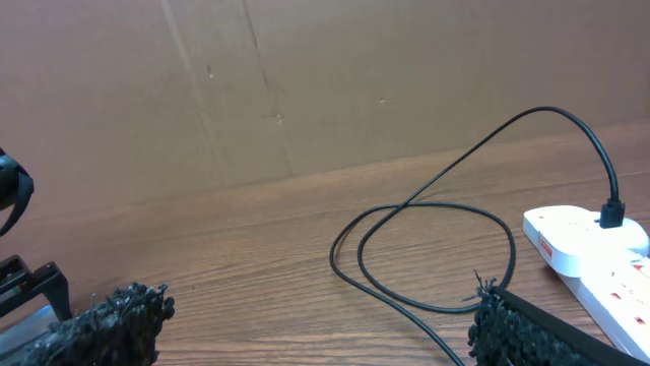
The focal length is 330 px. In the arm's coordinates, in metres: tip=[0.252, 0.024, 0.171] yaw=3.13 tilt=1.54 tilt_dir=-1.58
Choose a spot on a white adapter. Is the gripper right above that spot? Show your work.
White adapter: pixel (596, 255)
Where the gripper would land: below the image
Error right in the image ≈ 0.188 m
Error up in the image ≈ 0.133 m
Image right, in the arm's axes = (cos(yaw), sin(yaw)) = (cos(3.13), sin(3.13)) = (-1.000, 0.012)
Image up, in the arm's axes = (-sin(yaw), cos(yaw)) = (-0.012, -1.000)
Move = error right × image right + error up × image up = 0.188 × (-1.000, 0.012) + 0.133 × (-0.012, -1.000) = (-0.190, -0.131) m
New position = tip + move = (0.252, 0.024) + (-0.190, -0.131) = (0.062, -0.107) m
Length of the move = √((-0.190)² + (-0.131)²) = 0.231 m
Lined up (within 0.02 m)? 0.231 ≥ 0.02, so no
